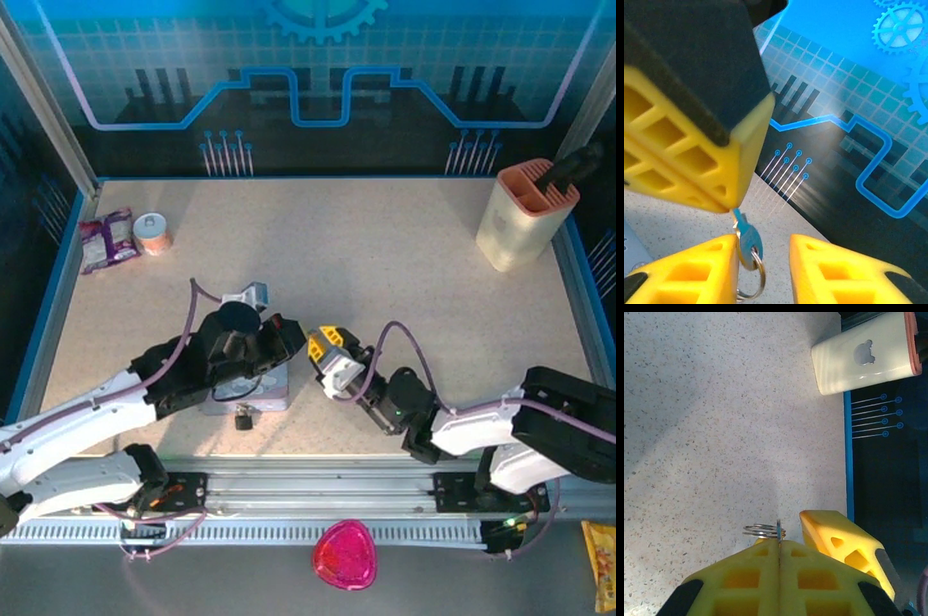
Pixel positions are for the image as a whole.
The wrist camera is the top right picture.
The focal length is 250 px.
Operator: Is the gap between the camera and the key near <744, 236> smaller than 0.057 m?
A. No B. Yes
Robot: A
Operator: i need the depth for the spot at <793, 109>
A. 2.355 m B. 1.310 m C. 0.729 m
Robot: C
Operator: depth from camera for the spot at <901, 242>
A. 0.921 m B. 2.374 m C. 0.573 m D. 1.478 m
Robot: C
Operator: How far is it from the spot at <793, 109> over to the key near <744, 236>?
A. 1.116 m B. 0.660 m
Robot: B
